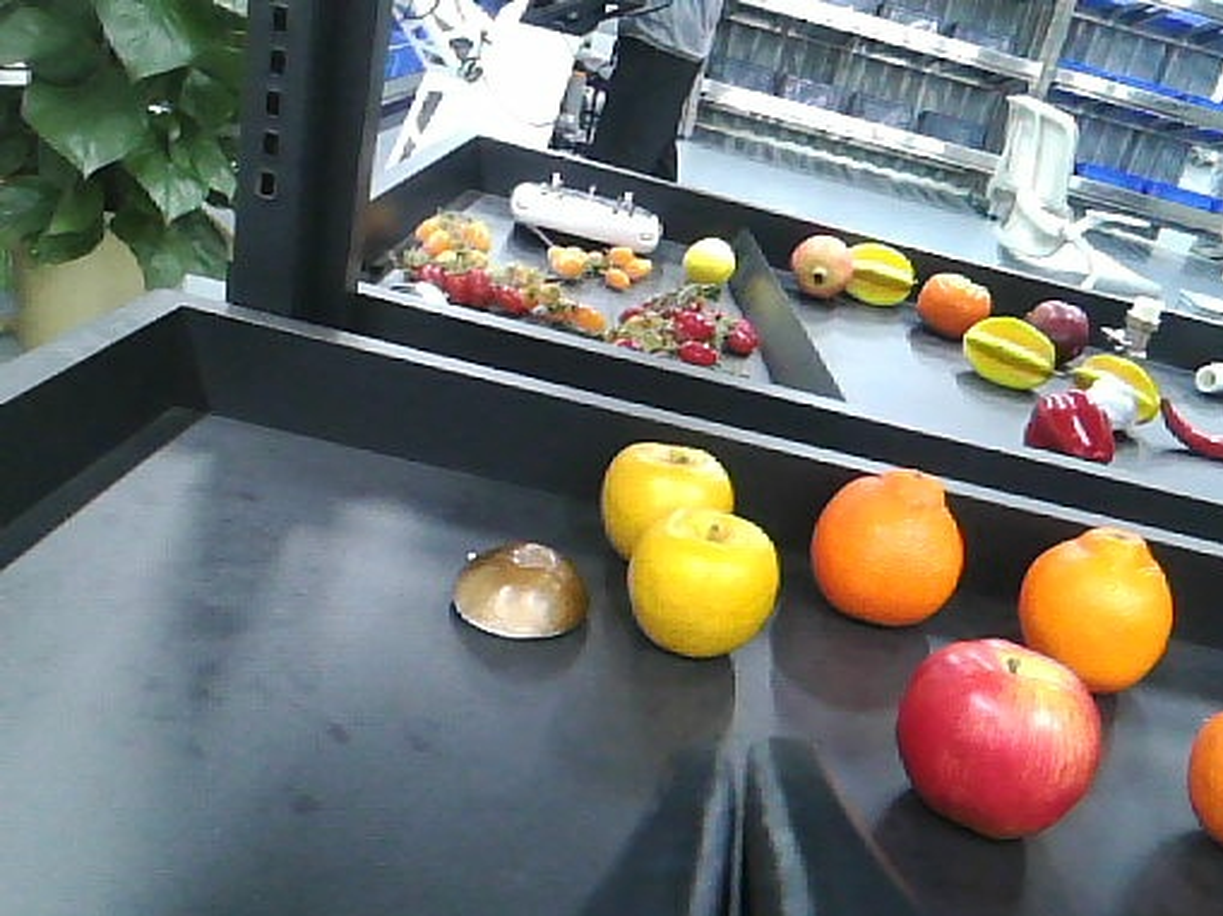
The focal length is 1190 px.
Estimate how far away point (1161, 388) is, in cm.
145.2
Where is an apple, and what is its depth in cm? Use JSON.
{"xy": [995, 720], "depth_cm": 53.6}
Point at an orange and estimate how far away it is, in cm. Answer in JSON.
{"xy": [1096, 602], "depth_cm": 69.5}
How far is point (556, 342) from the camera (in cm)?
88.1
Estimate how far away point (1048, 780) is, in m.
0.536
